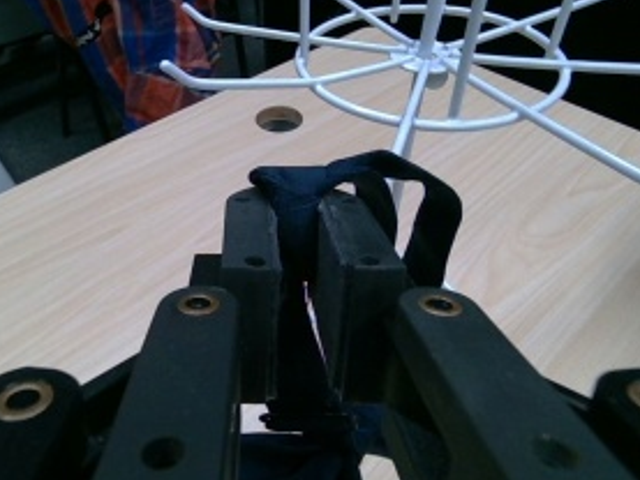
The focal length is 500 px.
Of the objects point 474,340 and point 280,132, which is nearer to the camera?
point 474,340

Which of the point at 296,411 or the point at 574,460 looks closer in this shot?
the point at 574,460

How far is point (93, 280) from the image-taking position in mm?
361

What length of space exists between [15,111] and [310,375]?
5.848 ft

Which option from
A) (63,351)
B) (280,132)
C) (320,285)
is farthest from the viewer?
(280,132)

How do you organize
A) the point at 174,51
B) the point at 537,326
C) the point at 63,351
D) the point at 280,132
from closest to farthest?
1. the point at 63,351
2. the point at 537,326
3. the point at 280,132
4. the point at 174,51

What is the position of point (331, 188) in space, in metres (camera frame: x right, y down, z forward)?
(0.002, -0.012, 0.118)

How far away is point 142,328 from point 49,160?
4.120ft

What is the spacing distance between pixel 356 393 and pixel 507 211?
1.320 ft

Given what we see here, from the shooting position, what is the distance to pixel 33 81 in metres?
1.66

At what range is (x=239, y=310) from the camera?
0.07m

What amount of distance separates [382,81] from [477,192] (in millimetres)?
201

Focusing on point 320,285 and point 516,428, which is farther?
point 320,285

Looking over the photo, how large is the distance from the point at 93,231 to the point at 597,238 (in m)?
0.42

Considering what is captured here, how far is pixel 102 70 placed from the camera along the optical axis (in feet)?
3.27

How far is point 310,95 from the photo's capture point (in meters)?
0.57

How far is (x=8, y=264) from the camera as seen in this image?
0.36m

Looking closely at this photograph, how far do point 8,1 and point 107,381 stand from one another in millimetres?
1828

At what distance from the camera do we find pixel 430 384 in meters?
0.07

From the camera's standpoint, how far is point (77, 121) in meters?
1.50

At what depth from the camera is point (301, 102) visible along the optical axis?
55.6 cm

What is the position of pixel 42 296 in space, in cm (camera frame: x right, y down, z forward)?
(-20.4, 4.2, 34.7)

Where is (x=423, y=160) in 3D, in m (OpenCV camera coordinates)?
(0.099, -0.077, 0.499)
